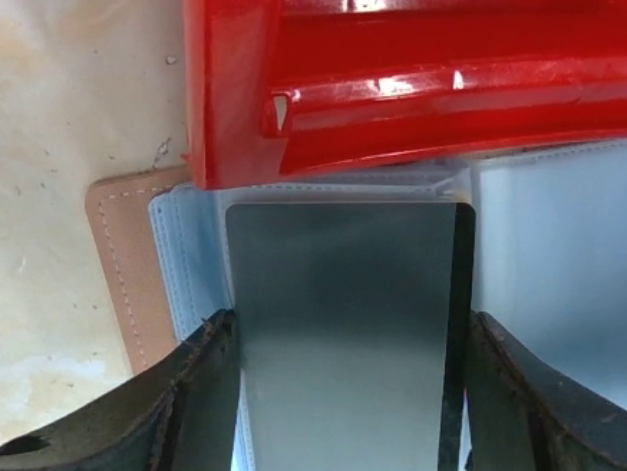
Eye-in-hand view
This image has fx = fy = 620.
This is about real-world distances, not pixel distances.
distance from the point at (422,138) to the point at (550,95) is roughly 25 mm
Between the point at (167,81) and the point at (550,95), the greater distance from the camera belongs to the point at (167,81).
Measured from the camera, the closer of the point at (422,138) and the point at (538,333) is the point at (422,138).
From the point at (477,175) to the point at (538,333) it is 48 mm.
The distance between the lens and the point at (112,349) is 157 mm.
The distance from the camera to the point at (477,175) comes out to 139 mm.
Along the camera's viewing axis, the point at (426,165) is 132 mm out.
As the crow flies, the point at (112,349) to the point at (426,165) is 90 mm.
